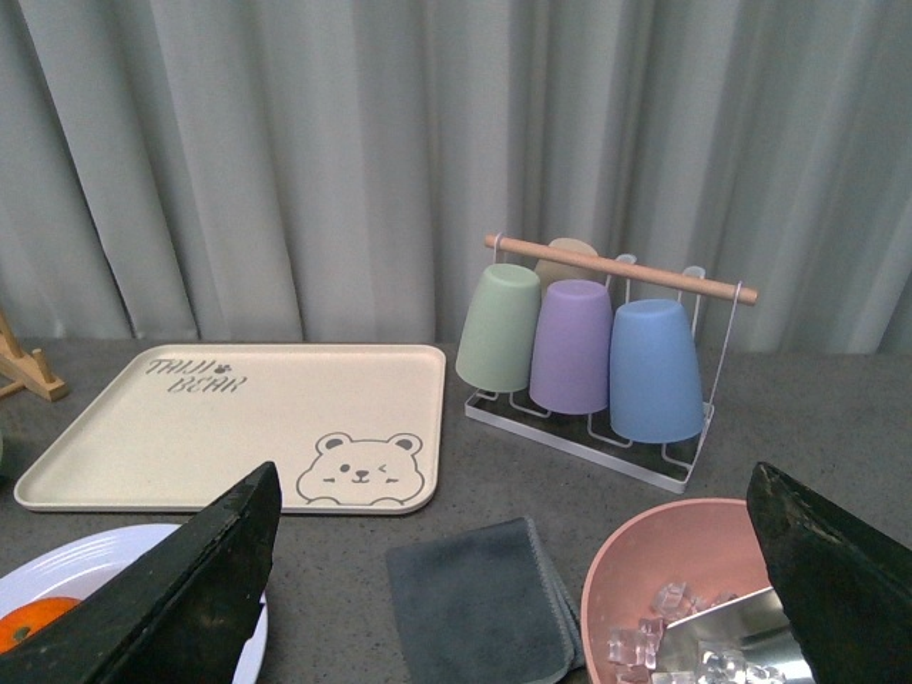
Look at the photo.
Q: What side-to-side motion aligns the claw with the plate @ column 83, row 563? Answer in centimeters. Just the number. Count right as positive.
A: -28.5
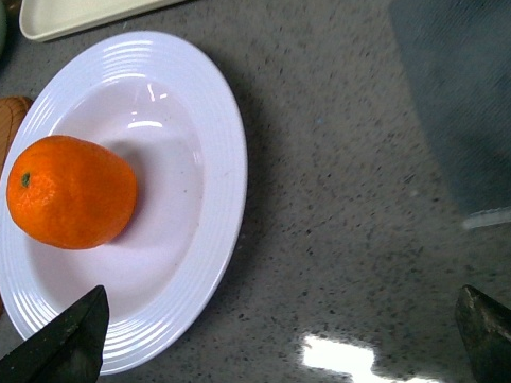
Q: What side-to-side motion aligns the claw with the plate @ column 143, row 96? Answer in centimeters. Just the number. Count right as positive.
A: -7.4
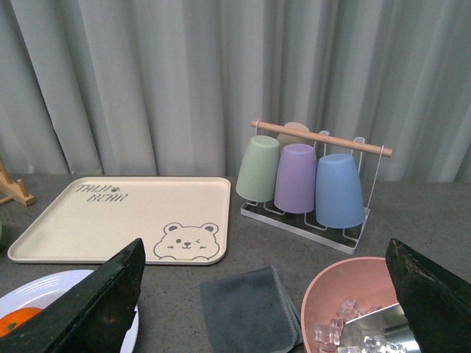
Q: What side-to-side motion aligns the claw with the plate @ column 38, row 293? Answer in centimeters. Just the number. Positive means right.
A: -29.0
